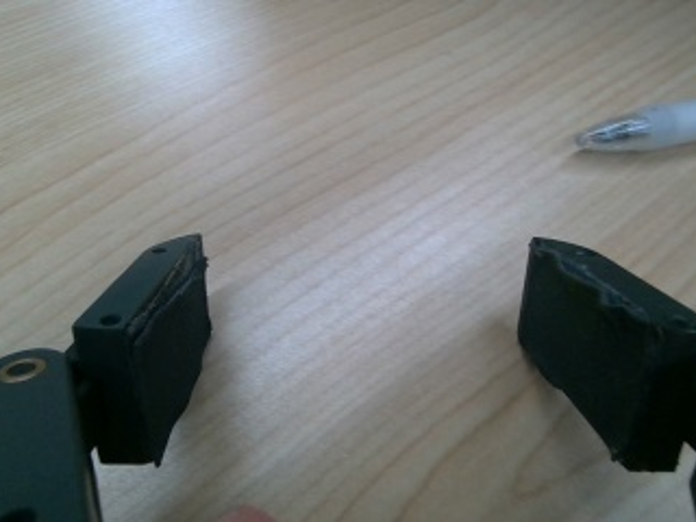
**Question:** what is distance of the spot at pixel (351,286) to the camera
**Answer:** approximately 11.0 cm

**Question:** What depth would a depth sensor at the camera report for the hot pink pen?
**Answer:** I can't spot any hot pink pen.

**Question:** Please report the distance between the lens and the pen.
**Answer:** approximately 12.7 cm

